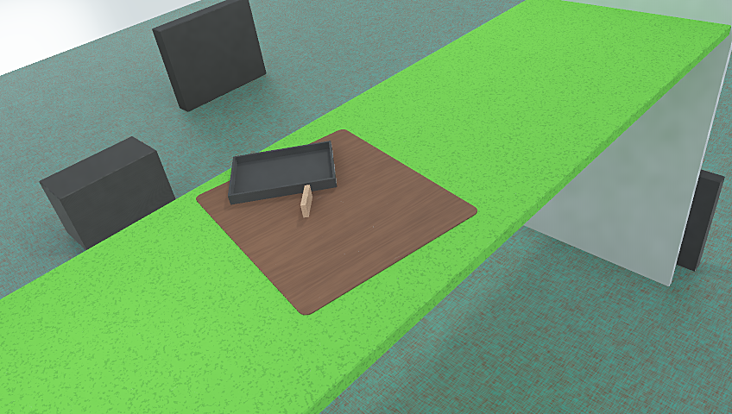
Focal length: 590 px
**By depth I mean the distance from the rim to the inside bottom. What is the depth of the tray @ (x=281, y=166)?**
1.6 cm

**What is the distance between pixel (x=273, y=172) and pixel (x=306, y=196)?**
16.1 cm

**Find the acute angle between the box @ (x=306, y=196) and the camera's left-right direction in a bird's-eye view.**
88 deg

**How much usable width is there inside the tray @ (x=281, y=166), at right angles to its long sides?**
13.8 cm

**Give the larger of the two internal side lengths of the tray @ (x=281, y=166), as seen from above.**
20.0 cm

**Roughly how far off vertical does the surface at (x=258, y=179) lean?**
90 deg

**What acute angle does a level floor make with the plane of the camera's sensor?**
53 deg

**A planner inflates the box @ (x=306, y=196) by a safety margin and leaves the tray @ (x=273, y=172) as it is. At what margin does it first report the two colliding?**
1.9 cm

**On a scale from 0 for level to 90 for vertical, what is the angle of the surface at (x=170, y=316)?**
0 deg

